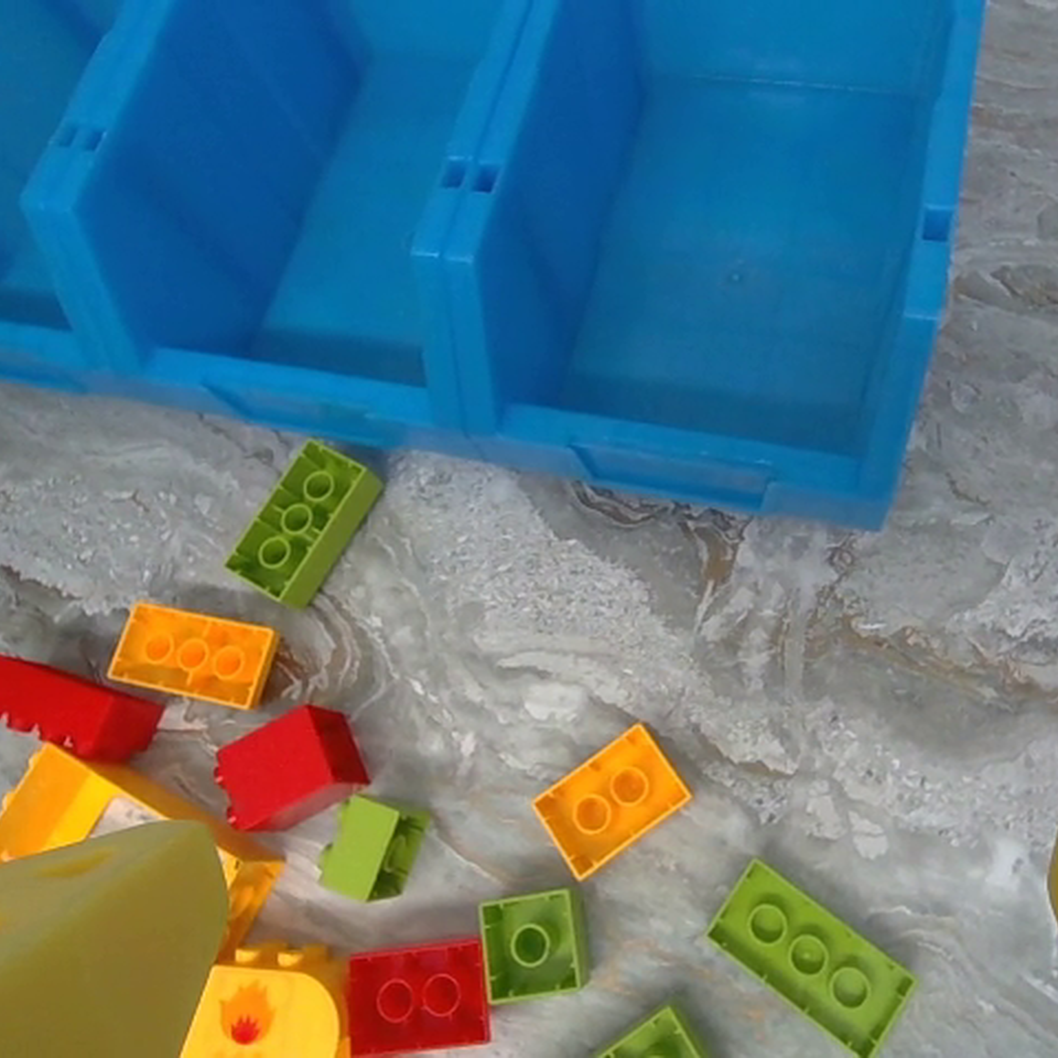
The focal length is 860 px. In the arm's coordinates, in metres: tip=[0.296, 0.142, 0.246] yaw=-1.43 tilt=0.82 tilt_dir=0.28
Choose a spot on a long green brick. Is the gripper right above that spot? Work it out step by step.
Long green brick: pixel (836, 979)
Where the gripper would land: (728, 858)
Offset right in the picture ≈ 0.033 m
Offset up in the picture ≈ -0.038 m
Picture right, in the arm's axes = (cos(yaw), sin(yaw)) = (cos(-1.43), sin(-1.43)) = (0.140, -0.990)
Picture up, in the arm's axes = (-sin(yaw), cos(yaw)) = (0.990, 0.140)
Move = offset right * picture right + offset up * picture up = 0.033 * (0.140, -0.990) + (-0.038) * (0.990, 0.140) = (-0.033, -0.038) m
Goal = tip + move = (0.296, 0.142) + (-0.033, -0.038) = (0.263, 0.104) m
Distance to move = sqrt((-0.033)^2 + (-0.038)^2) = 0.050 m
Lined up (within 0.02 m)? 0.050 >= 0.02, so no
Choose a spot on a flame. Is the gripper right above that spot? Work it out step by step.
Flame: pixel (250, 1015)
Where the gripper would land: (728, 858)
Offset right in the picture ≈ -0.159 m
Offset up in the picture ≈ -0.047 m
Picture right, in the arm's axes = (cos(yaw), sin(yaw)) = (cos(-1.43), sin(-1.43)) = (0.140, -0.990)
Picture up, in the arm's axes = (-sin(yaw), cos(yaw)) = (0.990, 0.140)
Move = offset right * picture right + offset up * picture up = -0.159 * (0.140, -0.990) + (-0.047) * (0.990, 0.140) = (-0.069, 0.151) m
Goal = tip + move = (0.296, 0.142) + (-0.069, 0.151) = (0.227, 0.293) m
Distance to move = sqrt((-0.069)^2 + 0.151^2) = 0.166 m
Lined up (within 0.02 m)? 0.166 >= 0.02, so no
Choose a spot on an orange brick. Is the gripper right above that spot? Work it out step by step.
Orange brick: pixel (627, 787)
Where the gripper would land: (728, 858)
Offset right in the picture ≈ -0.033 m
Offset up in the picture ≈ 0.024 m
Picture right, in the arm's axes = (cos(yaw), sin(yaw)) = (cos(-1.43), sin(-1.43)) = (0.140, -0.990)
Picture up, in the arm's axes = (-sin(yaw), cos(yaw)) = (0.990, 0.140)
Move = offset right * picture right + offset up * picture up = -0.033 * (0.140, -0.990) + 0.024 * (0.990, 0.140) = (0.019, 0.036) m
Goal = tip + move = (0.296, 0.142) + (0.019, 0.036) = (0.315, 0.178) m
Distance to move = sqrt(0.019^2 + 0.036^2) = 0.041 m
Lined up (within 0.02 m)? 0.041 >= 0.02, so no
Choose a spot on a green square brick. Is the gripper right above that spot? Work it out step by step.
Green square brick: pixel (532, 935)
Where the gripper would land: (728, 858)
Offset right in the picture ≈ -0.067 m
Offset up in the picture ≈ -0.024 m
Picture right, in the arm's axes = (cos(yaw), sin(yaw)) = (cos(-1.43), sin(-1.43)) = (0.140, -0.990)
Picture up, in the arm's axes = (-sin(yaw), cos(yaw)) = (0.990, 0.140)
Move = offset right * picture right + offset up * picture up = -0.067 * (0.140, -0.990) + (-0.024) * (0.990, 0.140) = (-0.033, 0.063) m
Goal = tip + move = (0.296, 0.142) + (-0.033, 0.063) = (0.263, 0.205) m
Distance to move = sqrt((-0.033)^2 + 0.063^2) = 0.071 m
Lined up (within 0.02 m)? 0.071 >= 0.02, so no
